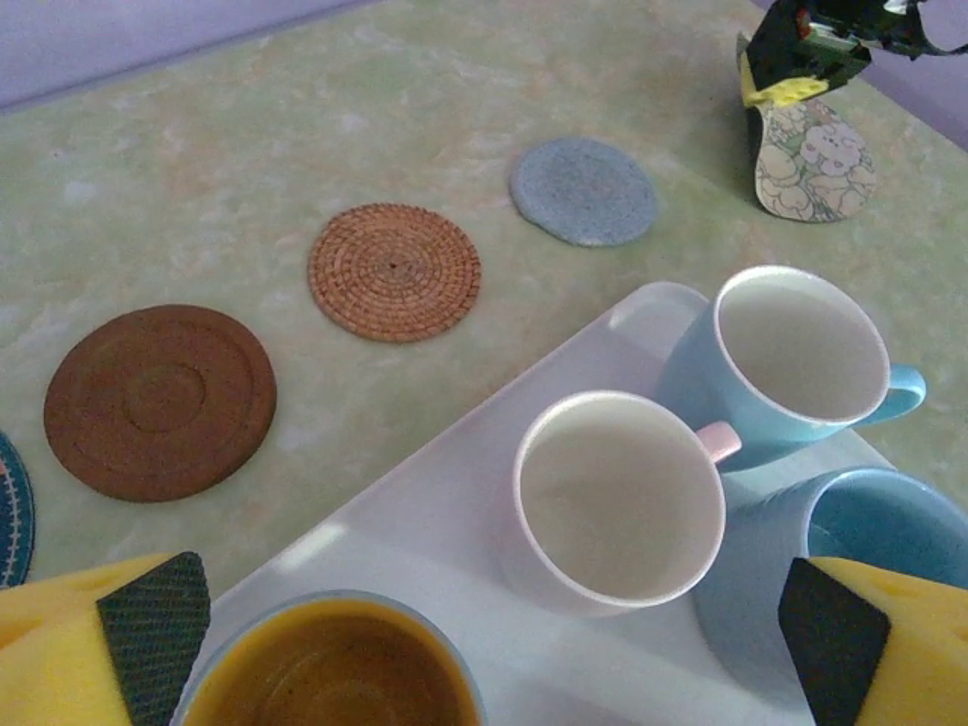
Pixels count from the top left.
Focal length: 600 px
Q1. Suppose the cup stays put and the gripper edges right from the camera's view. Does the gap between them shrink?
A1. no

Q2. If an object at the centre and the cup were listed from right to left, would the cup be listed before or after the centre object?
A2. after

